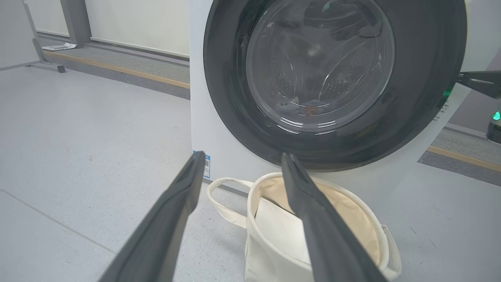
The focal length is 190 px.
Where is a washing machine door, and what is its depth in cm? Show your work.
Position in the image: (415, 102)
Opposite edges: (207, 85), (448, 85)
Size in the image = 448 - 207 = 241 px
Actual size ~ 46.4 cm
Distance from the camera = focal length * actual size / size in the image = 190 * 46.4 / 241 = 36.6 cm
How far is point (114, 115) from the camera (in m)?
1.087
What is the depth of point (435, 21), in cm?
27.6
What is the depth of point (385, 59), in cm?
35.7
